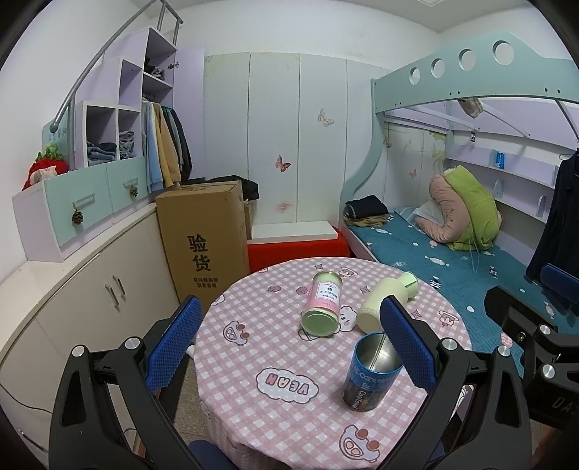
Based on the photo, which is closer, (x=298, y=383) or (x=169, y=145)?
(x=298, y=383)

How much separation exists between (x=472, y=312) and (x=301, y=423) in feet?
3.183

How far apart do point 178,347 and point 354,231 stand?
1.710 metres

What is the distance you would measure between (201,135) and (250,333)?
1643 mm

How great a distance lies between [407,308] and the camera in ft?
1.465

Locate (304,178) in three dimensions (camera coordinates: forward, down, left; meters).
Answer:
(1.848, -0.486, -0.128)

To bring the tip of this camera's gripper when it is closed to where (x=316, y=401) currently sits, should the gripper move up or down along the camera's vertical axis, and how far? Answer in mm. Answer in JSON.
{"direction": "down", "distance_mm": 213}

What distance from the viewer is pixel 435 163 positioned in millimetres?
1858

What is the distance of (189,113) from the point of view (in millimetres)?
1457

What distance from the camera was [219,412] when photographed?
24.1 cm

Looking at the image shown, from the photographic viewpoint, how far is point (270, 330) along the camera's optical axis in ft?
1.364

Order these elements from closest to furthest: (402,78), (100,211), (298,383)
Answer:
(298,383) → (100,211) → (402,78)

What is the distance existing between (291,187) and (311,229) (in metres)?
0.393

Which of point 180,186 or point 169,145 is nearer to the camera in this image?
point 169,145

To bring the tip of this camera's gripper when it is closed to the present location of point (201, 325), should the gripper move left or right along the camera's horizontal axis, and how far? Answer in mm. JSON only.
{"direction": "left", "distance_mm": 184}

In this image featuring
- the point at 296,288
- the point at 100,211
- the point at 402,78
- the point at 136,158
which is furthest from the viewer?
the point at 402,78

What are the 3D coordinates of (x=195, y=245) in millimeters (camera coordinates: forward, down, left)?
(1175, 51, 522)

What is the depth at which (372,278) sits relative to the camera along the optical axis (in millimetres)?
575

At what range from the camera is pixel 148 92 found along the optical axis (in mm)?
1205

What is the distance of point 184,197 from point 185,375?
0.972 metres

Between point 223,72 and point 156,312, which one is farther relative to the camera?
point 223,72

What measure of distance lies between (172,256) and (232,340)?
0.999m

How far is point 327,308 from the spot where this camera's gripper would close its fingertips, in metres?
0.276

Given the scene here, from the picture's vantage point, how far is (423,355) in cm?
6.3

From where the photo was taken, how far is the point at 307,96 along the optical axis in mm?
1571

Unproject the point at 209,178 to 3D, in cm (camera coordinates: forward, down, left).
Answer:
(175.6, -48.6, 66.9)

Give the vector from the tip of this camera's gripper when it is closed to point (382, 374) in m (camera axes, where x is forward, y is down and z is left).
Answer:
(0.066, 0.118, -0.103)
